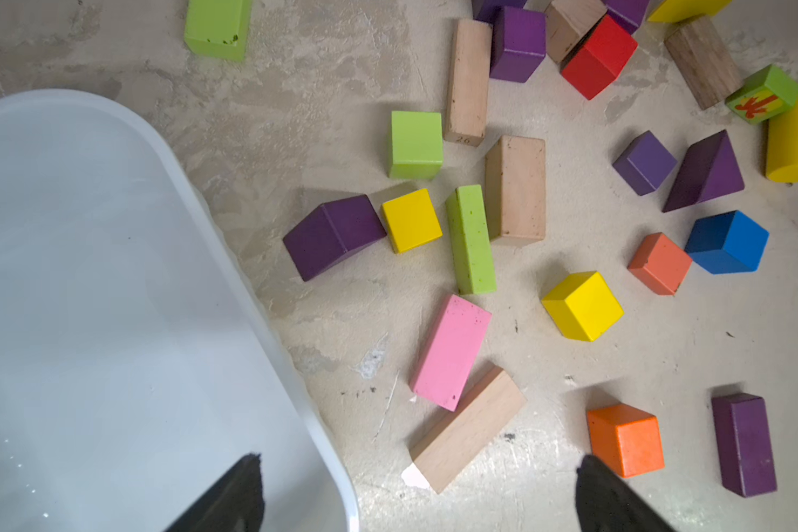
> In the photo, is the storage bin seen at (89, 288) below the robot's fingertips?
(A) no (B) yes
A
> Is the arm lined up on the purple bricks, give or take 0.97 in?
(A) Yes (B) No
B
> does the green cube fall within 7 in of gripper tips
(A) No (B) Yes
A
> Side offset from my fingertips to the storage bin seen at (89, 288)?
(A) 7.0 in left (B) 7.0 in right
A
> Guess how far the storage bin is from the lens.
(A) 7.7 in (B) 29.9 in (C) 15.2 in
A
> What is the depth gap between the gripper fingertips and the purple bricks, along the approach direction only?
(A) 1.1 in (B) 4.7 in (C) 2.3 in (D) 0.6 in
B
